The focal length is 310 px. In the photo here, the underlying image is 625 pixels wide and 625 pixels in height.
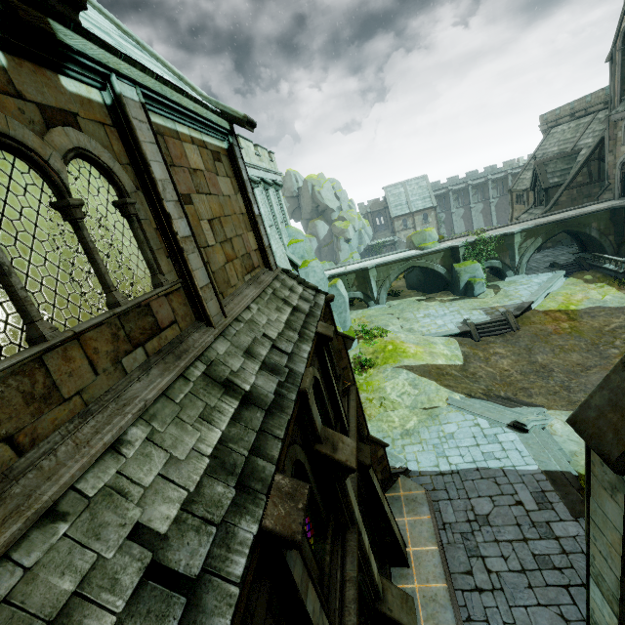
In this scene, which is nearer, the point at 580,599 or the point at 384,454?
the point at 580,599

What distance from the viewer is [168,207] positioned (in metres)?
4.91

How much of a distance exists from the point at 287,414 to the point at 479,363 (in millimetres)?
21170

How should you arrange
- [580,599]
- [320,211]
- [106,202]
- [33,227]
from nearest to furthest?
[106,202] < [580,599] < [33,227] < [320,211]

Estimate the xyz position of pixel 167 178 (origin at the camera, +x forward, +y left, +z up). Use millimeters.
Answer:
(5062, 2349, 2175)

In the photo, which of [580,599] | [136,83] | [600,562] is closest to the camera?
[136,83]

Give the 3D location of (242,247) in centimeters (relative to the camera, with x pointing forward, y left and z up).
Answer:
(793, 177, 165)

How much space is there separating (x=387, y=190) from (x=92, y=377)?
68.1 m

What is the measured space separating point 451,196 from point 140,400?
71.6 meters

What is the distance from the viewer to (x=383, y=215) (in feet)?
220

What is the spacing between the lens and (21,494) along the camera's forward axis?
2.37 m

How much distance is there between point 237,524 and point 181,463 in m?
0.85

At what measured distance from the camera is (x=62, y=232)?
3.52 metres

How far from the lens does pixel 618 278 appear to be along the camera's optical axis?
2755cm

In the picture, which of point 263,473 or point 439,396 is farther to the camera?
point 439,396

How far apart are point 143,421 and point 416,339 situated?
24.3 m

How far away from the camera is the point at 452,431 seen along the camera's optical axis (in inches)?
625

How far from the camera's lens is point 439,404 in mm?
17875

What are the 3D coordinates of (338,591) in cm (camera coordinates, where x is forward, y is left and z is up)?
(548, -45, -489)

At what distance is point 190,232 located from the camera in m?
5.40

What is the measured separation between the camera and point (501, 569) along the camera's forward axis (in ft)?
33.0

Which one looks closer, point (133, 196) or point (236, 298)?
point (133, 196)

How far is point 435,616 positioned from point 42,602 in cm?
1140
